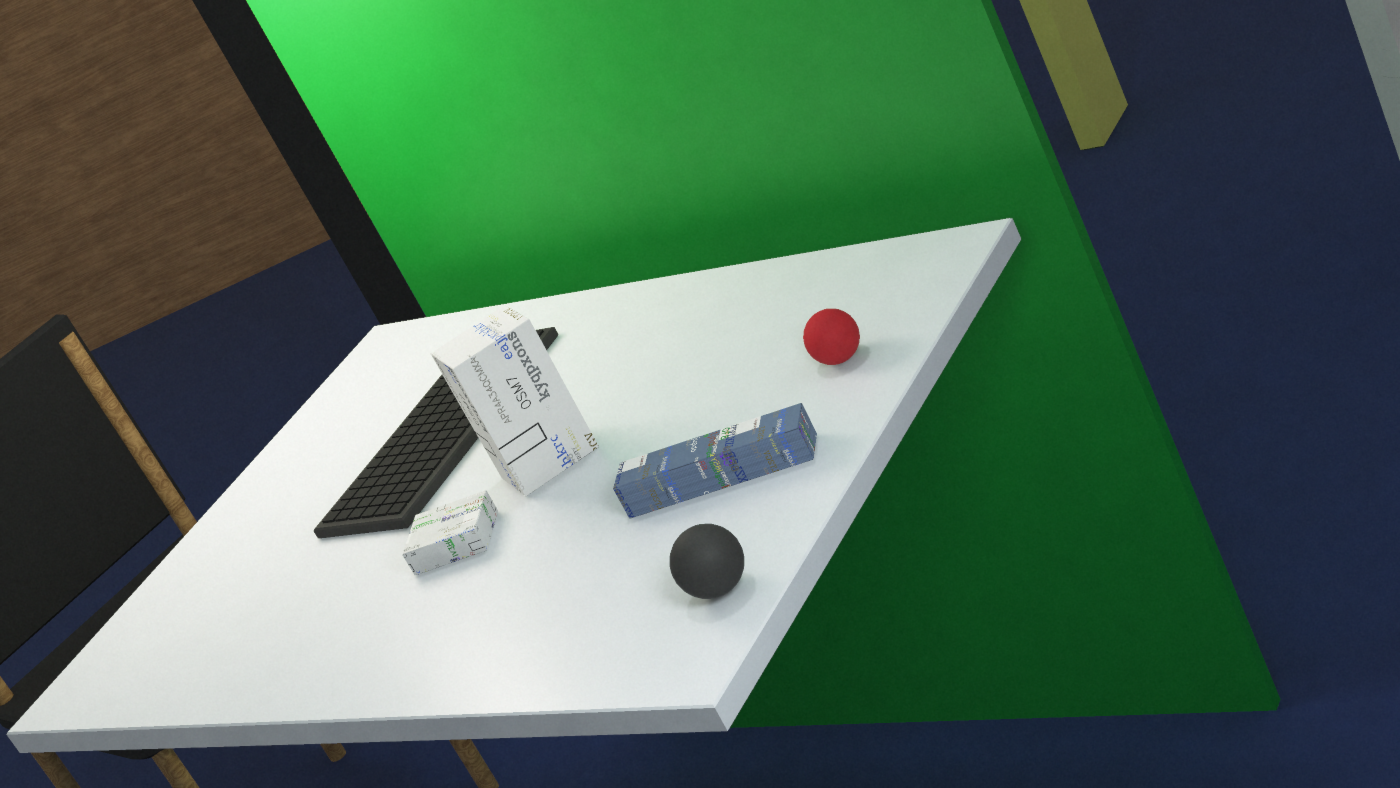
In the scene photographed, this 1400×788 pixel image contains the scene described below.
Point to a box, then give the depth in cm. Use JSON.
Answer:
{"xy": [716, 460], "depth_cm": 224.8}

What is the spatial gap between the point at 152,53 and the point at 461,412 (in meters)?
3.296

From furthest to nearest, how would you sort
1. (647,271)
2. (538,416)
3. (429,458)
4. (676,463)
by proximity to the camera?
(647,271) > (429,458) > (538,416) > (676,463)

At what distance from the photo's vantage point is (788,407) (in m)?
2.260

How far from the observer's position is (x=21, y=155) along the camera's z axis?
5.730 meters

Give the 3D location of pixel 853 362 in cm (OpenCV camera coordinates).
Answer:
(15.3, -3.1, 236.6)

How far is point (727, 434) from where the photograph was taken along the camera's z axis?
2268mm

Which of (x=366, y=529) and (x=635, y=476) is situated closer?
(x=635, y=476)

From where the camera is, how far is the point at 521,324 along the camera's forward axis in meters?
2.380

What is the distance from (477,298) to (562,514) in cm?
74.7

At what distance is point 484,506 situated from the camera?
2.399 meters

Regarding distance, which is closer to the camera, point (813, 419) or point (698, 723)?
point (698, 723)

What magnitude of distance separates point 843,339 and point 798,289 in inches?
9.09

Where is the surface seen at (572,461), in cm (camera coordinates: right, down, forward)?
(-13.2, 7.0, 244.3)

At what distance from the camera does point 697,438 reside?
228.8cm

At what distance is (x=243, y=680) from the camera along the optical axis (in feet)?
7.746

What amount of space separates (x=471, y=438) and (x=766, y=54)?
0.535 meters

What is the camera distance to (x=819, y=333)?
7.690 ft
